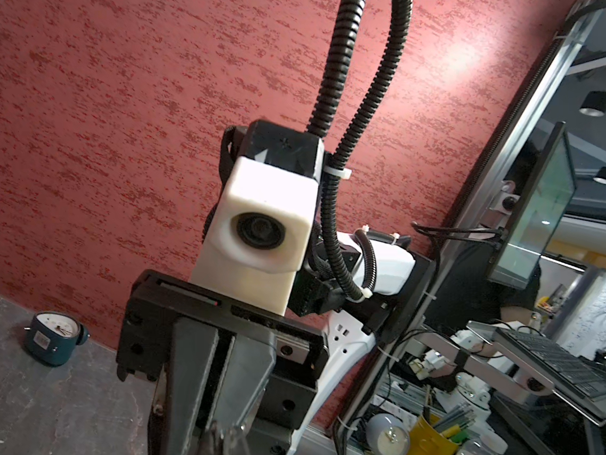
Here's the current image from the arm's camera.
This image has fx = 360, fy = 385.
**Question:** Which is the more faraway one, the spot at (283, 234) or the spot at (143, 277)?
**Answer:** spot at (143, 277)

**Question:** Nearer to camera: the spot at (127, 68), or the spot at (445, 136)?
**Answer:** spot at (127, 68)

**Question:** Has the spot at (379, 225) got more than 200 centimeters of space between it and the camera? Write 1 for yes and 0 for no.
**Answer:** 0

**Question:** distance from camera to the spot at (469, 198) (centimeters)?
**Answer:** 78.0

**Question:** Give the 3D distance separating the spot at (137, 239) and the spot at (379, 225). Use centimeters.
**Answer:** 50.4

**Question:** Can you estimate how far the spot at (469, 198) is from the spot at (445, 136) (centimeters)?
**Answer:** 12.0

**Question:** Would the spot at (137, 239) be more than 30 centimeters from the camera in this shot? Write 1 for yes and 0 for no.
**Answer:** 1

